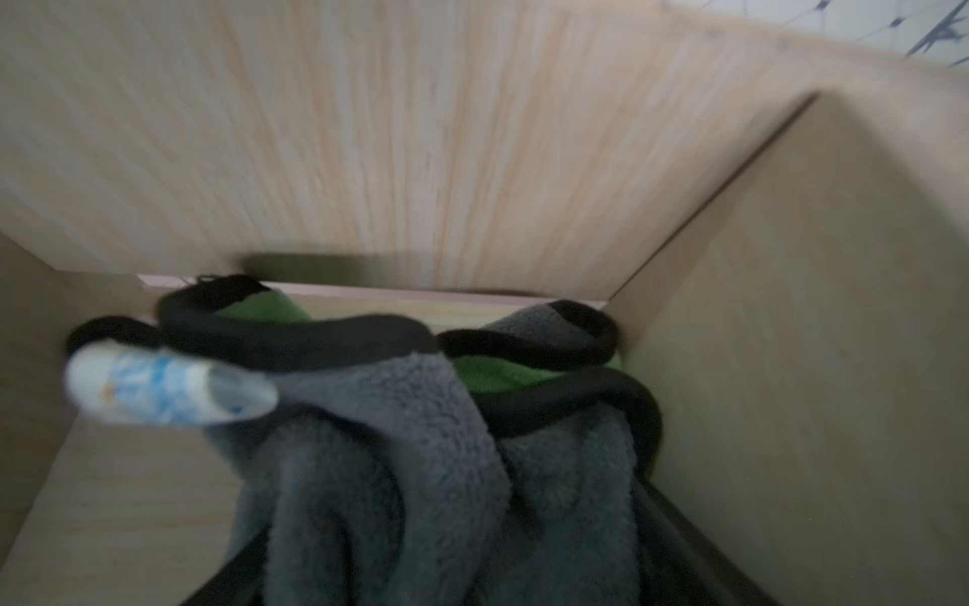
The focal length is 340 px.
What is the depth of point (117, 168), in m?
0.069
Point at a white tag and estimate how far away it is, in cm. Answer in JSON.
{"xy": [162, 385], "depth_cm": 6.1}
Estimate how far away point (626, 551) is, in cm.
7.3
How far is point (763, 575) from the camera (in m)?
0.069
